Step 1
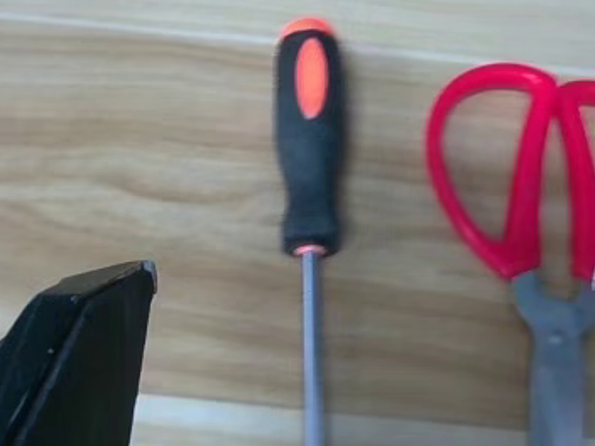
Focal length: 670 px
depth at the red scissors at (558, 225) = 211 mm
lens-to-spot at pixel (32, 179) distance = 220 mm
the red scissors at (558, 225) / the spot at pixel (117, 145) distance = 147 mm
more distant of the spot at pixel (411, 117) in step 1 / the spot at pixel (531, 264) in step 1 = The spot at pixel (411, 117) in step 1
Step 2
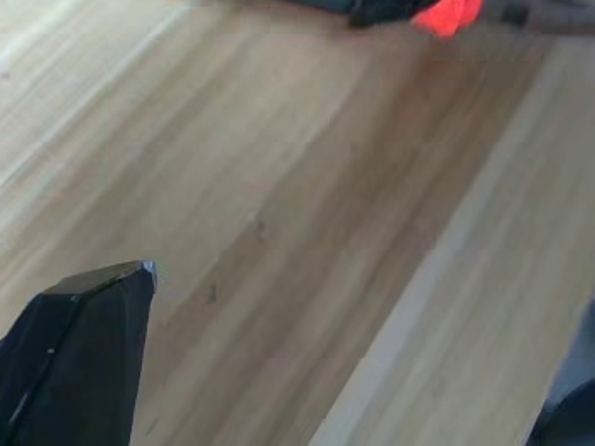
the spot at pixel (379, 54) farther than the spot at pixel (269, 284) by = 40 mm
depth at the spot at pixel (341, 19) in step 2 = 269 mm
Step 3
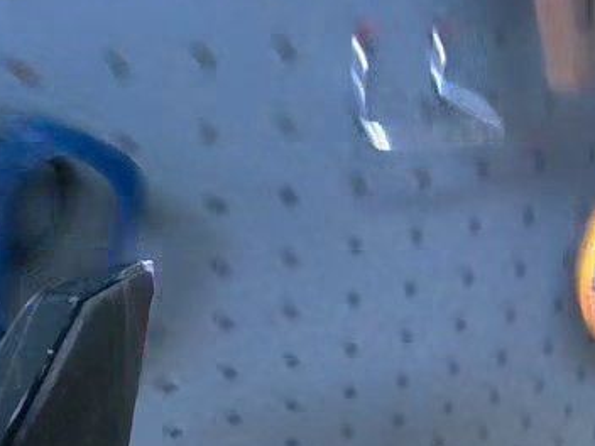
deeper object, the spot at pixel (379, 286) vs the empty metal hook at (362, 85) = The spot at pixel (379, 286)
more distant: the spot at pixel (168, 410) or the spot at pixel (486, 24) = The spot at pixel (168, 410)
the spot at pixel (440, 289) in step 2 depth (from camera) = 223 mm
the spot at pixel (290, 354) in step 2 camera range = 213 mm
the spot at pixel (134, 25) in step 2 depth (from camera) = 264 mm
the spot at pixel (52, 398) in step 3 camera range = 70 mm
